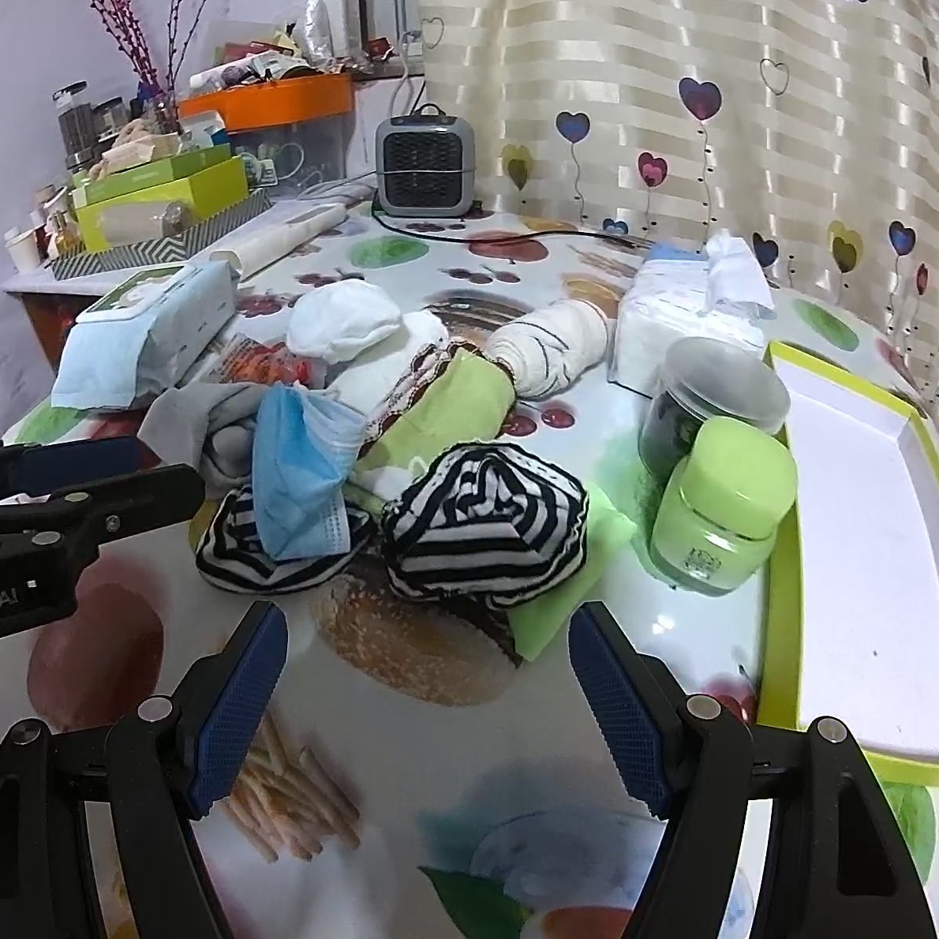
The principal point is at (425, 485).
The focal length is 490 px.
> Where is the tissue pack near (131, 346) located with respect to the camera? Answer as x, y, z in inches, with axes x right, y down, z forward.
(-7.2, -3.4, 10.1)
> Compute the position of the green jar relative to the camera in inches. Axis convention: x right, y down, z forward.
(4.3, 0.2, 5.9)
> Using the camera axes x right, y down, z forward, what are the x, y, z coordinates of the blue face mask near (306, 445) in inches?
(-1.6, -0.5, 6.5)
